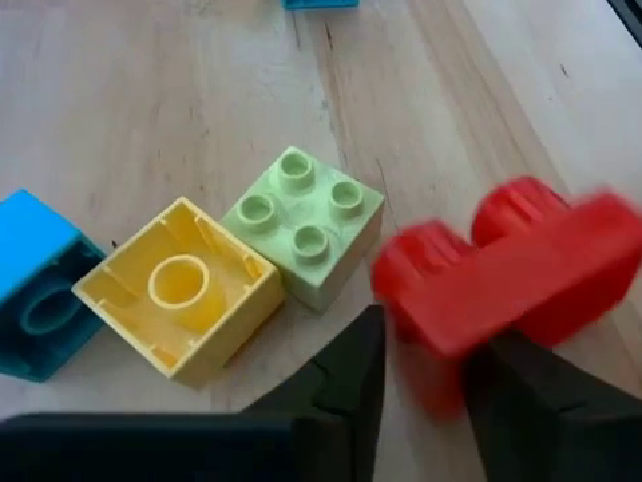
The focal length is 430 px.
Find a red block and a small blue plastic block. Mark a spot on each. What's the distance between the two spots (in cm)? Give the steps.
Red block: at (549, 269), depth ~ 9.1 cm
Small blue plastic block: at (23, 253), depth ~ 8.7 cm
Difference in the image plane ~ 10.8 cm
Depth difference = 9.1 - 8.7 = 0.4 cm
Straight-line distance = sqrt(difference in the image plane**2 + depth difference**2) = sqrt(10.8**2 + 0.4**2) = 10.8 cm
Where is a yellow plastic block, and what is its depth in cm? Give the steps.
Pixel: (183, 289)
Edge pixels: (130, 240), (242, 342)
Span in pixels = sqrt((242 - 130)**2 + (342 - 240)**2) = 151 px
Actual span ~ 3.5 cm
Depth = focal length * actual span / span in pixels = 430 * 3.5 / 151 = 10.0 cm
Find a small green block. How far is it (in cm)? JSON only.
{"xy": [305, 216], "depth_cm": 11.0}
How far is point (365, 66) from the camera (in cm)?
16.5
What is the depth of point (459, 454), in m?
0.106
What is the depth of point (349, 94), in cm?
15.8
